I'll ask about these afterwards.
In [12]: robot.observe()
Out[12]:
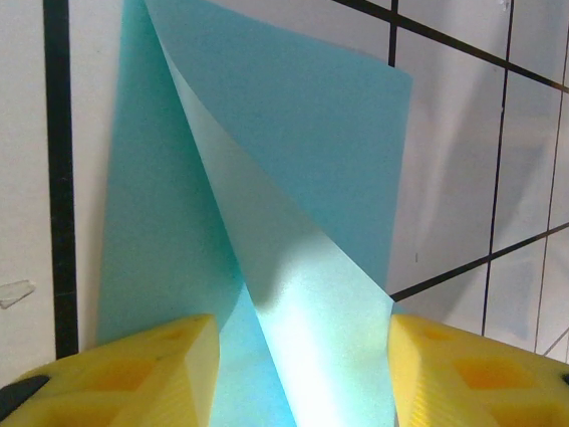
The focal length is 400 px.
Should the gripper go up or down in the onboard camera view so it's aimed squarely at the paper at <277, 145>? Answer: up
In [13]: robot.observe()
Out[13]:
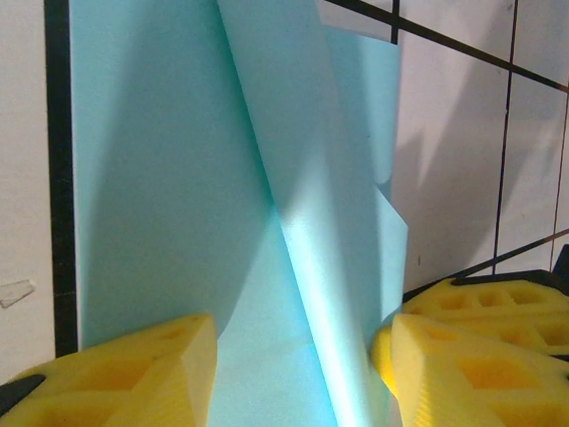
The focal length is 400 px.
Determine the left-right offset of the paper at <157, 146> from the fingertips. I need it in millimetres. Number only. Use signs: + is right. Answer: -31
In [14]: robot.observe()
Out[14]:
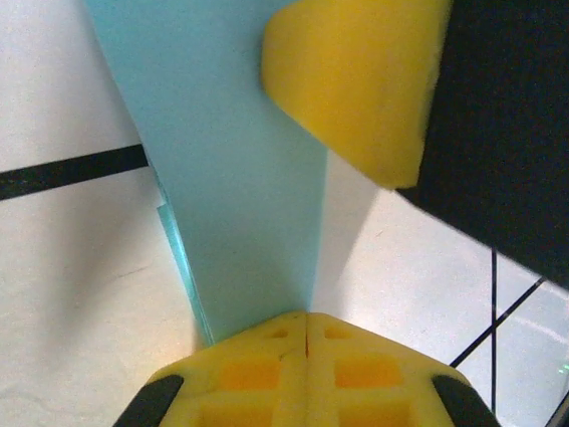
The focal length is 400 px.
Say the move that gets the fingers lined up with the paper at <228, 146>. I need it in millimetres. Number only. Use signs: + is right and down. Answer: -15, -45
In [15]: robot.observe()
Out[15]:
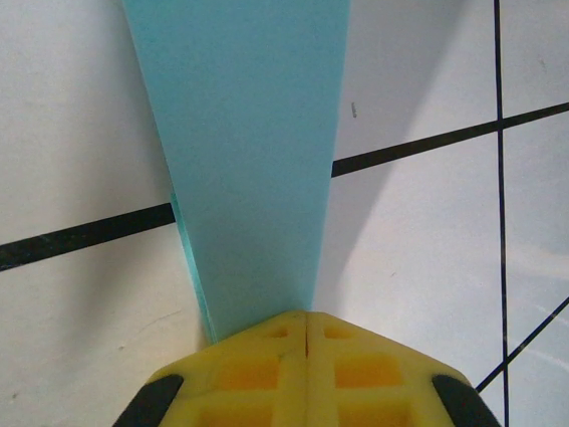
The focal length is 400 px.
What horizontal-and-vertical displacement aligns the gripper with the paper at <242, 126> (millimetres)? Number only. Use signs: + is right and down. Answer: -12, -48
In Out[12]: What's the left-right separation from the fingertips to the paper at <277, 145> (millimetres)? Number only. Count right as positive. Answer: -6
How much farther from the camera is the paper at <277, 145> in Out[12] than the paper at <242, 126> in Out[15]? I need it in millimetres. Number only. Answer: 26
